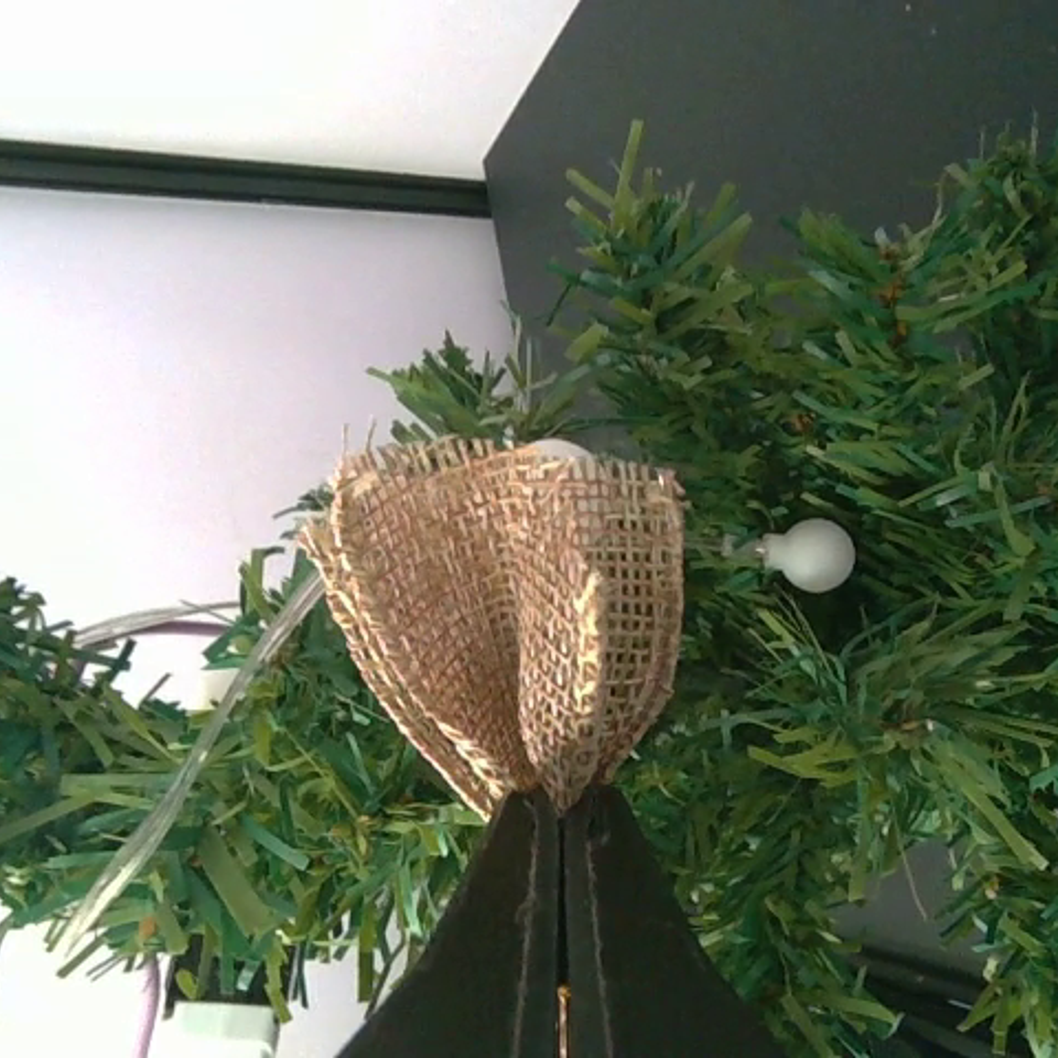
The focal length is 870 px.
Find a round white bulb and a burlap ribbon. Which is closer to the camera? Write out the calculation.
Round white bulb: pixel (816, 556), depth ~ 17.7 cm
Burlap ribbon: pixel (503, 585), depth ~ 8.8 cm
Comparison: 8.8 < 17.7
Closer: burlap ribbon
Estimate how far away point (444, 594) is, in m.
0.09
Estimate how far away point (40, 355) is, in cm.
73.2
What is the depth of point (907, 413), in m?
0.16
